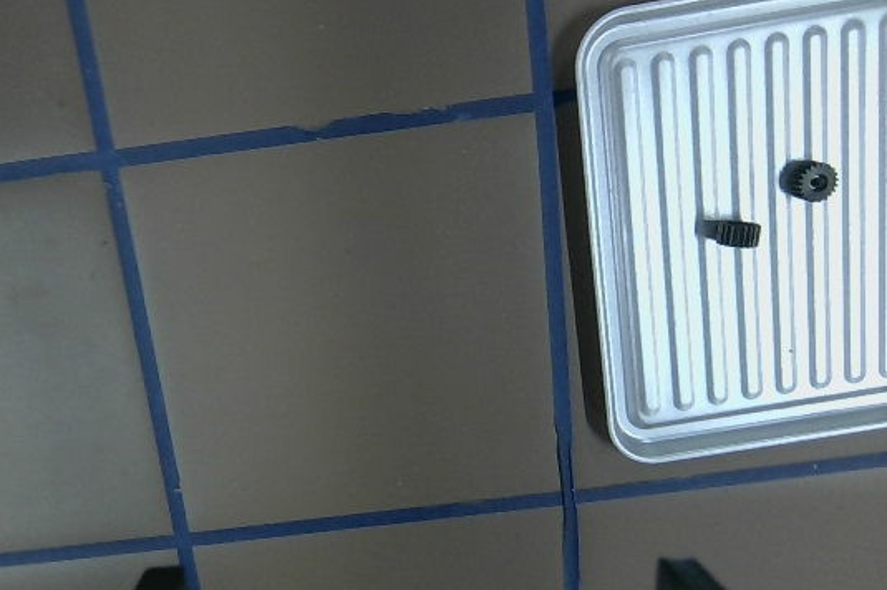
which way from the jaws is the small dark bearing gear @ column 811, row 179 in the image, right or left?

right

With the gripper held still, toward which side of the image should the ribbed silver tray @ column 741, row 348 be moved to come in line with it?

left

Which vertical direction in the frame gets the small dark bearing gear over to the ribbed silver tray @ column 741, row 348?

down

